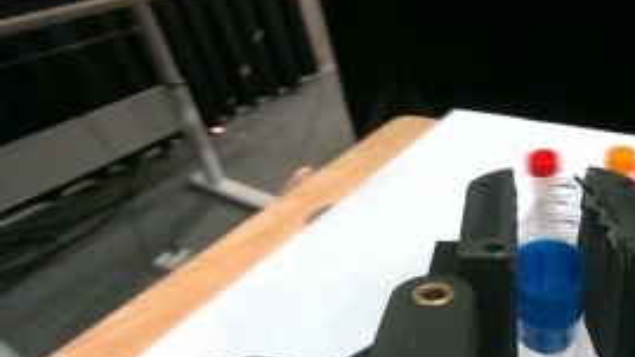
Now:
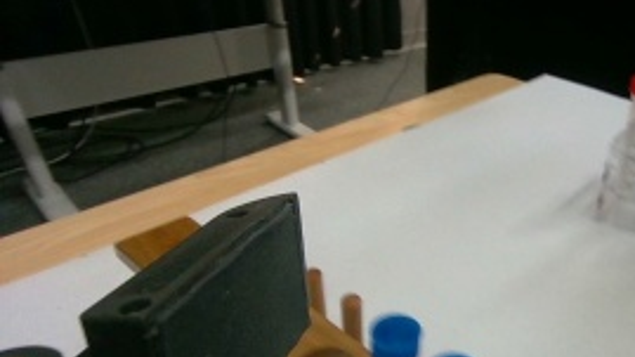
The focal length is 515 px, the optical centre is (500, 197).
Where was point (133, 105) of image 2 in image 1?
[38, 201]
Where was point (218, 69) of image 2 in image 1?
[120, 146]
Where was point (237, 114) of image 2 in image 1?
[156, 184]
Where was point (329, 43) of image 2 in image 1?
[239, 84]
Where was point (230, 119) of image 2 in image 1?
[150, 191]
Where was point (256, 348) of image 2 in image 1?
on the gripper
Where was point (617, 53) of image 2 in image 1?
[533, 48]
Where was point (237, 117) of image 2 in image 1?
[157, 187]
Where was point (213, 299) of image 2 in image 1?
on the gripper
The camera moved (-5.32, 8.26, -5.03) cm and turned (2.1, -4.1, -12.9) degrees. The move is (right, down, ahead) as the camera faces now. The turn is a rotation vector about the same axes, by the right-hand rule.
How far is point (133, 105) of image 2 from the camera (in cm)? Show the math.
Same point in image 1: (38, 201)
Lens distortion: small
With the camera's turn undone = (38, 201) rotated by (-2.1, 4.1, 12.9) degrees = (109, 126)
Shift in x = 109 − 133 = -24 px
Pixels from centre = 109 − 500 = -391 px
Depth = (focal length × move right − pixels from centre × move ahead) / shift = (515 × (-5.32) − (-391) × (-5.03)) / (-24) = (-2739.8 − 1966.73) / (-24) = -4706.53 / (-24) = 196.1 cm
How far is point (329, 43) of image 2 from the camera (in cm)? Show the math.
Same point in image 1: (239, 84)
Lens distortion: small
With the camera's turn undone = (239, 84) rotated by (-2.1, 4.1, 12.9) degrees = (314, 58)
Shift in x = 314 − 329 = -15 px
Pixels from centre = 314 − 500 = -186 px
Depth = (focal length × move right − pixels from centre × move ahead) / shift = (515 × (-5.32) − (-186) × (-5.03)) / (-15) = (-2739.8 − 935.58) / (-15) = -3675.38 / (-15) = 245.0 cm
